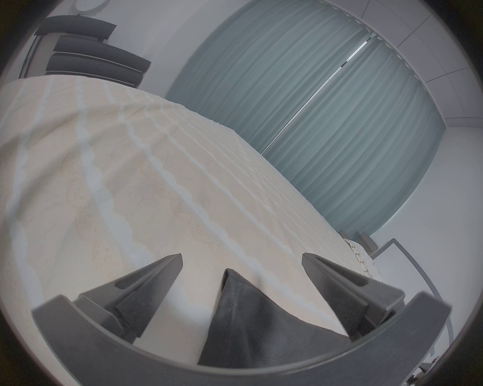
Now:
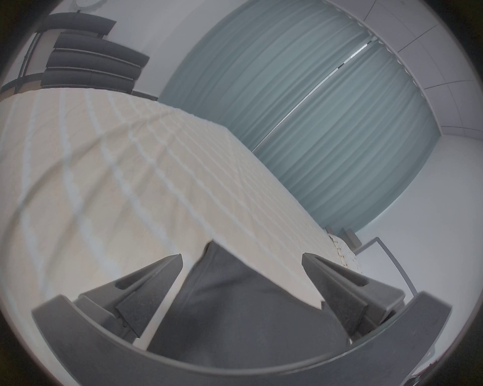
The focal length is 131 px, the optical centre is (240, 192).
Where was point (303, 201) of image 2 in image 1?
[316, 205]
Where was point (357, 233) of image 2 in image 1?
[372, 236]
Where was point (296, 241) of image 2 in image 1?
[325, 251]
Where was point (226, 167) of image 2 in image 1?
[241, 165]
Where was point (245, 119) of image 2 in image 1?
[251, 121]
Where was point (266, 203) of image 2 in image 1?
[289, 207]
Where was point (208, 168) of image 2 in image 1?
[221, 164]
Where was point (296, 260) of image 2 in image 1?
hidden
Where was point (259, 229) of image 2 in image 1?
[293, 240]
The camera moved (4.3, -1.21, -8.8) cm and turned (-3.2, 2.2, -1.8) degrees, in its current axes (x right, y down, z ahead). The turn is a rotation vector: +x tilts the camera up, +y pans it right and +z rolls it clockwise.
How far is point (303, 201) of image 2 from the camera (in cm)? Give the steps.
Same point in image 1: (316, 205)
Lens distortion: too large to triangulate
Depth ≈ 142.1 cm
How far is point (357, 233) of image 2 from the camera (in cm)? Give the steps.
Same point in image 1: (372, 236)
Lens distortion: too large to triangulate
Depth ≈ 136.5 cm
